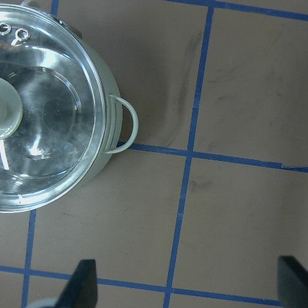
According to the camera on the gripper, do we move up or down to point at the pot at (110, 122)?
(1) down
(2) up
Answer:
2
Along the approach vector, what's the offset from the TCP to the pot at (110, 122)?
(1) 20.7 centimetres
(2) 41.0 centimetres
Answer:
1
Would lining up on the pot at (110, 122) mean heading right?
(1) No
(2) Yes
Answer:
1
